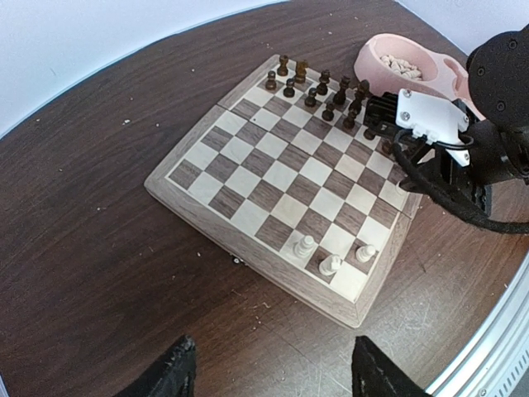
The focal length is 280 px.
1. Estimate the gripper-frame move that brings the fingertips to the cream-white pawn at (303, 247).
3 cm to the right, 7 cm down, 18 cm forward.
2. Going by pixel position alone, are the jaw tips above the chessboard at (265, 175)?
No.
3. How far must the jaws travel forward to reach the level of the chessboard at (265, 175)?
24 cm.
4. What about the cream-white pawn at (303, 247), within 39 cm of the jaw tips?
Yes.
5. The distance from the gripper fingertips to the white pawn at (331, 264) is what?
18 cm.
